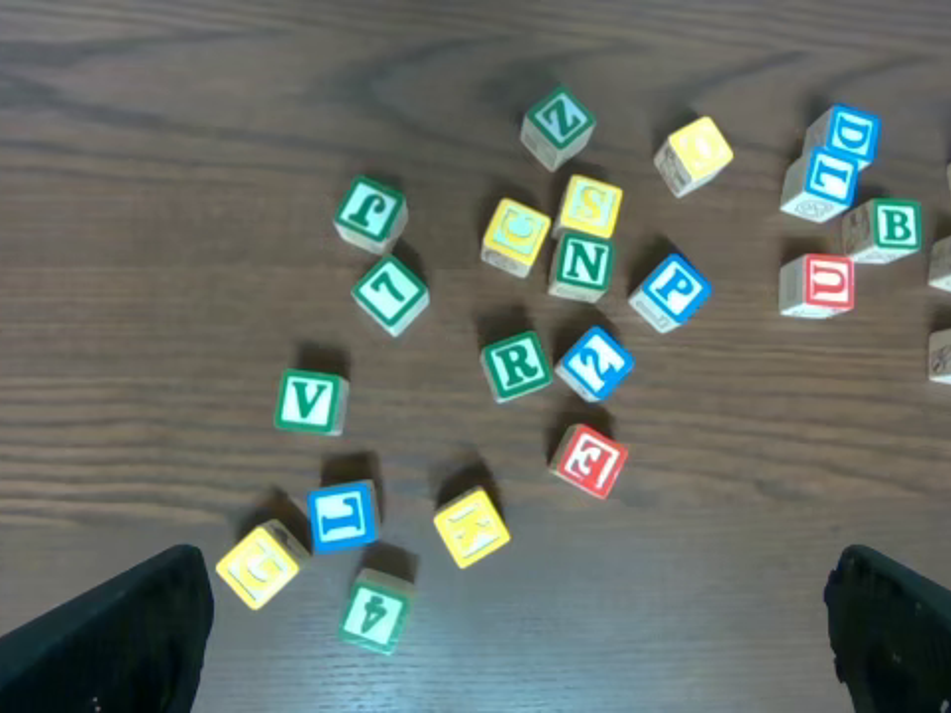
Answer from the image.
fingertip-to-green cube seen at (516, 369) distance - 24.9cm
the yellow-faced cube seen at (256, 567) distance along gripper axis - 16.8cm
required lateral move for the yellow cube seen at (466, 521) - left
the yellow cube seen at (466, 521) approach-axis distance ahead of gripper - 18.9cm
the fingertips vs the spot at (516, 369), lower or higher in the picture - lower
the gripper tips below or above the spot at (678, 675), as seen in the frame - above
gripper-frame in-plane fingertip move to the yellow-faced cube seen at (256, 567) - left 12.7cm, down 16.1cm
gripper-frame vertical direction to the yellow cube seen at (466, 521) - down
